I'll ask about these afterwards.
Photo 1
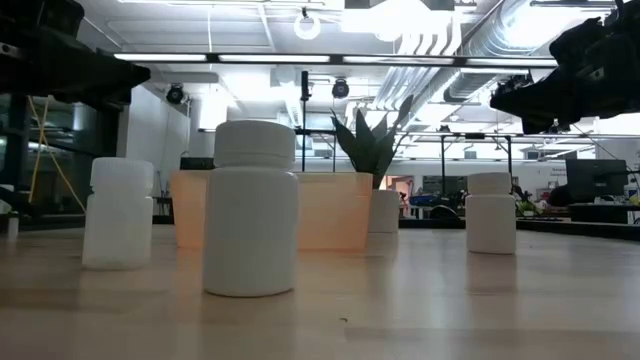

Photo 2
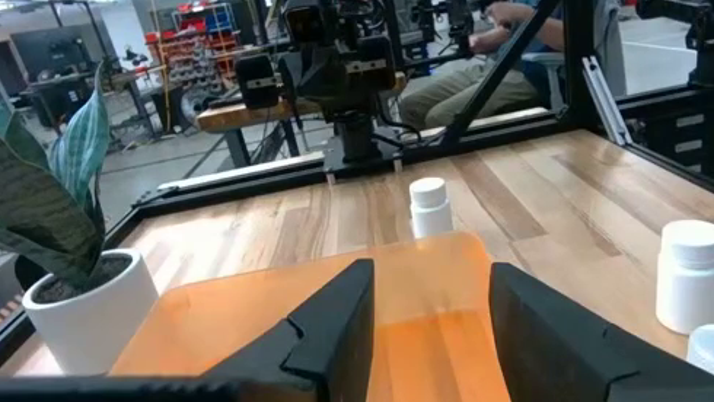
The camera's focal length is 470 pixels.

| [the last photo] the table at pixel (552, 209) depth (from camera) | 522 mm |
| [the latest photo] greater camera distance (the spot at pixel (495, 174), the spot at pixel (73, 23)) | the spot at pixel (73, 23) |
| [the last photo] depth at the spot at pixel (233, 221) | 706 mm |
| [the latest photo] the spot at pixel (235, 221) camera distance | 711 mm |
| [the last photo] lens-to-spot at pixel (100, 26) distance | 4583 mm |
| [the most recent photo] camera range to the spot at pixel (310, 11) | 556 mm |
